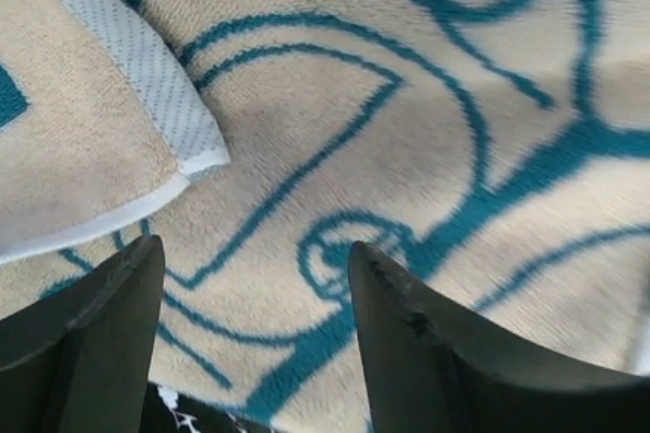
The distance from the camera to the towel at pixel (452, 30) is 6.4 inches.
To be in line with the towel at pixel (452, 30), the fingertips should slide 2.1 inches right.
